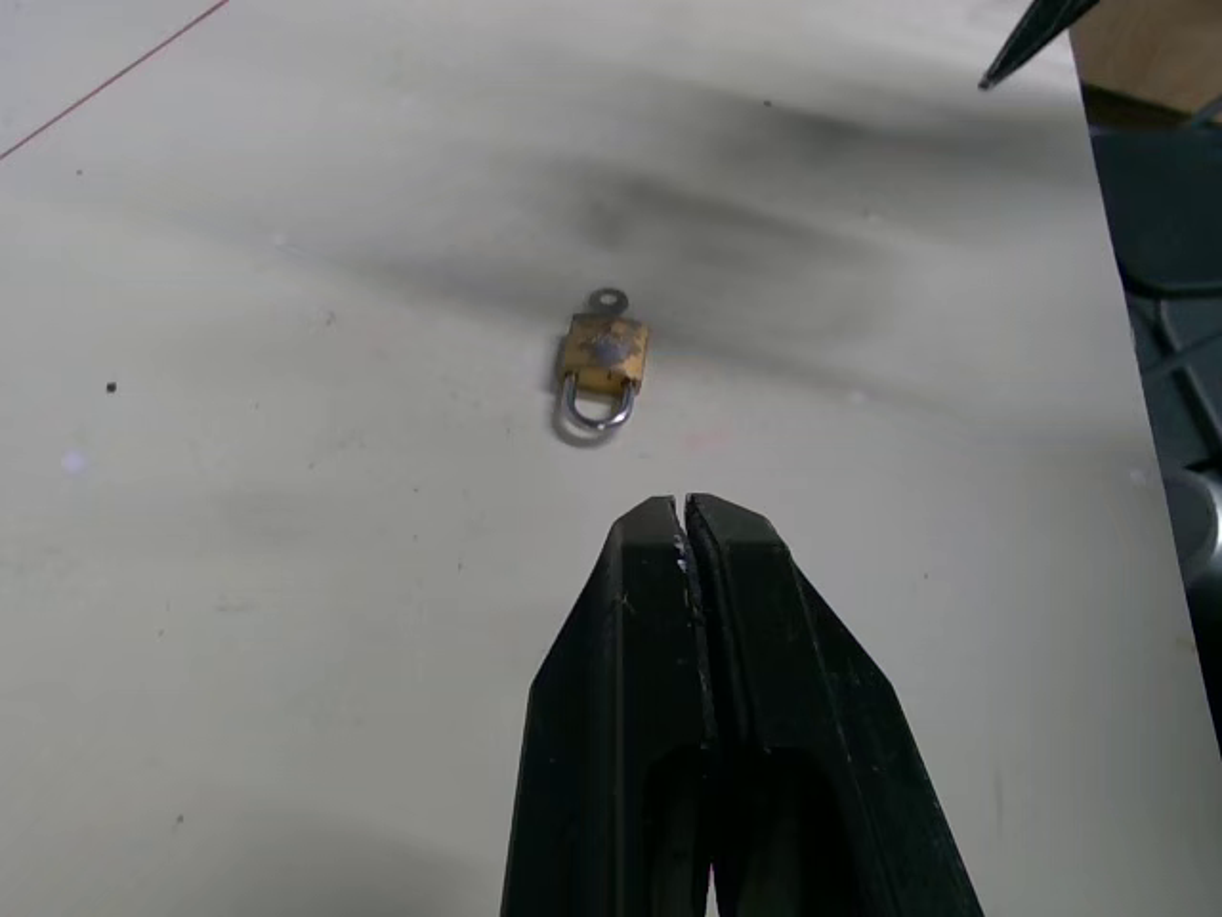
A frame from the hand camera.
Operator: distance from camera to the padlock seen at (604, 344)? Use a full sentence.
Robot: The padlock seen at (604, 344) appears at a camera distance of 209 millimetres.
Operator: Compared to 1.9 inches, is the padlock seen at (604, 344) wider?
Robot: no
